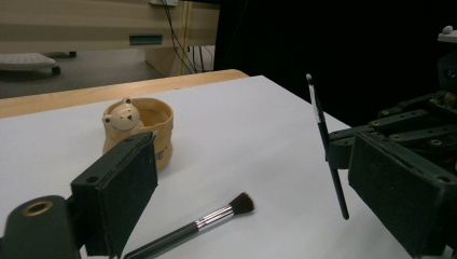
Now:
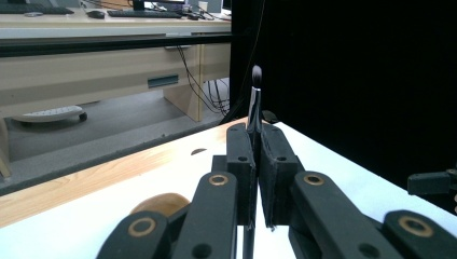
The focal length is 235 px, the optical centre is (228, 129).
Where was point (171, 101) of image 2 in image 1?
[153, 66]
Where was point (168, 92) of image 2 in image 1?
[150, 55]
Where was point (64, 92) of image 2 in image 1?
[35, 35]
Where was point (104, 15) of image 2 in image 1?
out of view
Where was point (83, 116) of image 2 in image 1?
[56, 69]
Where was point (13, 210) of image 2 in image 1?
out of view
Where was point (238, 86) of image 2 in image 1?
[223, 54]
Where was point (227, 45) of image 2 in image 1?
[216, 11]
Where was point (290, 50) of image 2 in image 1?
[278, 21]
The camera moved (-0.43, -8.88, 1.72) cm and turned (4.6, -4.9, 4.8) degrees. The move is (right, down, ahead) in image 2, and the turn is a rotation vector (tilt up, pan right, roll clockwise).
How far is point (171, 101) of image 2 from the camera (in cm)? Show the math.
Same point in image 1: (153, 66)
Lens distortion: small
Without the rotation = (153, 66) rotated by (-4.6, 4.9, -4.8) degrees = (172, 92)
Shift in y = 92 − 101 = -9 px, too small to triangulate
Estimated depth ≈ 212.0 cm
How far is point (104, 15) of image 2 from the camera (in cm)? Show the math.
Same point in image 1: out of view, so can't triangulate
Estimated depth ≈ 127.4 cm
